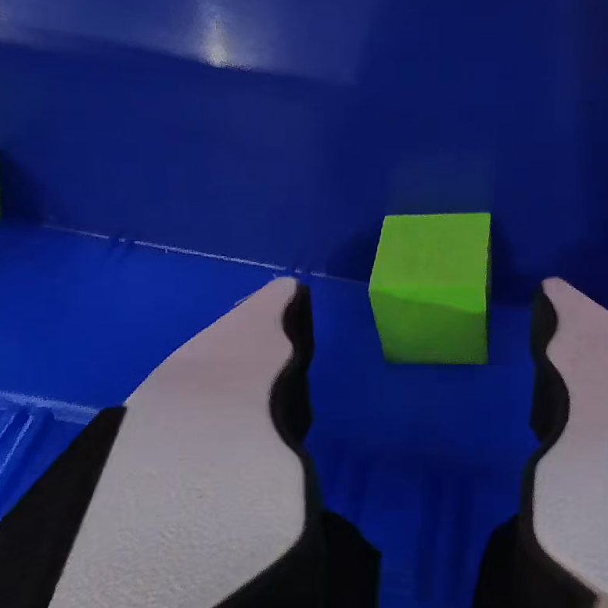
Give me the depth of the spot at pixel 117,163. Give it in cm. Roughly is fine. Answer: 16 cm
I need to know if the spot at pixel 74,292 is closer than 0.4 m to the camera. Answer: Yes
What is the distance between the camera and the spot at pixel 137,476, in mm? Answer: 85 mm
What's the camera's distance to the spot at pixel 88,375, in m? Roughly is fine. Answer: 0.15 m
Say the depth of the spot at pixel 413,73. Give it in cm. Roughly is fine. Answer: 12 cm
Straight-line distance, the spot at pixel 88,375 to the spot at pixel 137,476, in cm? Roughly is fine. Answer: 7 cm
